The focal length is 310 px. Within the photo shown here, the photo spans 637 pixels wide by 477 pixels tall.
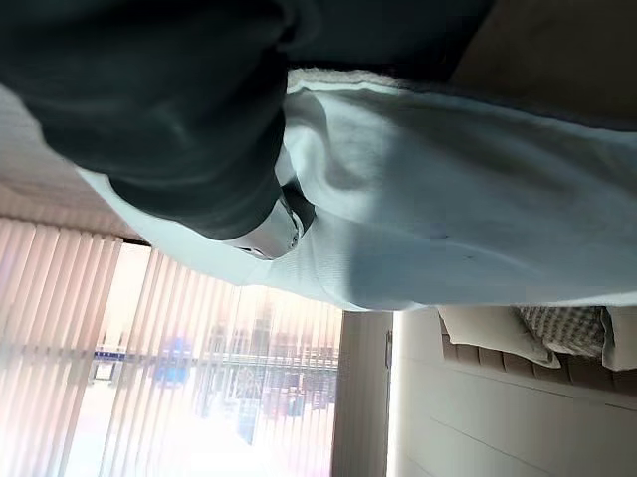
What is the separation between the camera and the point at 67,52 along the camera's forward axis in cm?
12.0

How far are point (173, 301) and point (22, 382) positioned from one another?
785mm

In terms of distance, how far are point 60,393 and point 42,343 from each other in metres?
0.27

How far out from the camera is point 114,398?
162.8 centimetres

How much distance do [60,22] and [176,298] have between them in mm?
1777

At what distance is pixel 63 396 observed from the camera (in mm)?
1575

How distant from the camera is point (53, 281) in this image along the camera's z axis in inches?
63.23

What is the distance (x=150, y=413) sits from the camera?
1.66 metres

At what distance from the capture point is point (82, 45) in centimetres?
11.9

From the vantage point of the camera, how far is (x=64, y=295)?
1614 millimetres

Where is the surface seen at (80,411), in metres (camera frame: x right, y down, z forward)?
(-1.127, 0.804, 1.586)

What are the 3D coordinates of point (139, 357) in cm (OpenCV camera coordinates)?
(-86.9, 55.5, 167.4)

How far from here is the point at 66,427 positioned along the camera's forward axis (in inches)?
61.58

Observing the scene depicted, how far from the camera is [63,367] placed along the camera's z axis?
1.59 m

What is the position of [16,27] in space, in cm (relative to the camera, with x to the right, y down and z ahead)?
(-10.8, -8.5, 11.5)
